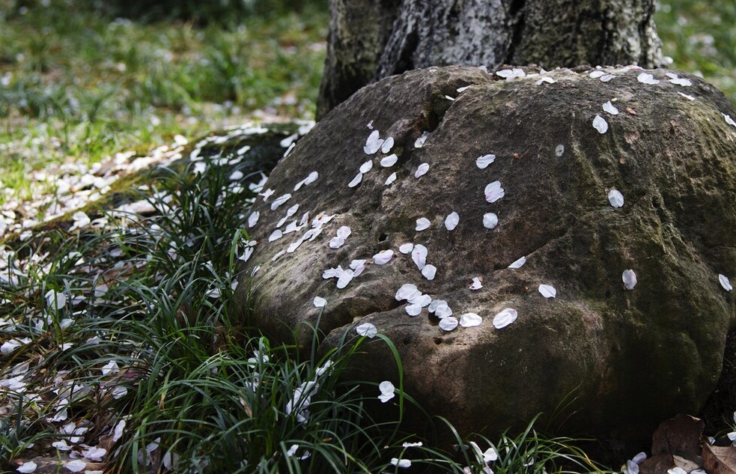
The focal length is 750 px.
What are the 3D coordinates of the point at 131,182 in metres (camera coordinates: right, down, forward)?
(-1.11, -0.26, 3.49)

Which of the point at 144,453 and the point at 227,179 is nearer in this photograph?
the point at 144,453

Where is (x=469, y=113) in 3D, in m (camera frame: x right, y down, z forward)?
(0.33, -0.40, 2.43)

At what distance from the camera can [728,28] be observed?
608cm

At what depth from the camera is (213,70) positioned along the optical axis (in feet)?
17.8

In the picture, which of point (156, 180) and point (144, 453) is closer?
point (144, 453)

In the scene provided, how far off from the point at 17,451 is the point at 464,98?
1.72 meters

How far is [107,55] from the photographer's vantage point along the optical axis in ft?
18.7

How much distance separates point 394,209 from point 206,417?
0.84m

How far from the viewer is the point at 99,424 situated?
7.29 ft

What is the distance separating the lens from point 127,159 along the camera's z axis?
3.82 m

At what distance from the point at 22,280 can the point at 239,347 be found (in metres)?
1.07

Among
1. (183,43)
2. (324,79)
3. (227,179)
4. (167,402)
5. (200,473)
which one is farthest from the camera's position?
(183,43)

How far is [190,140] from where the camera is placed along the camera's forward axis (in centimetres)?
375

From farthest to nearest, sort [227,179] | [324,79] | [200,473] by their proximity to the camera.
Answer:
[324,79]
[227,179]
[200,473]

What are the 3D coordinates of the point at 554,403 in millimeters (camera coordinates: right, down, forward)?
(509, 454, 2039)

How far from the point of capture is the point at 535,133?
2.28 metres

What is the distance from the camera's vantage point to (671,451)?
2.15 meters

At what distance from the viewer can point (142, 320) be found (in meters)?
2.63

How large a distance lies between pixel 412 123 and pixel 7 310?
164cm

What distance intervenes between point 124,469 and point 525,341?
3.79ft

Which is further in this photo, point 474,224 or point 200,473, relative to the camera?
point 474,224

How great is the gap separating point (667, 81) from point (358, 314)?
1301mm
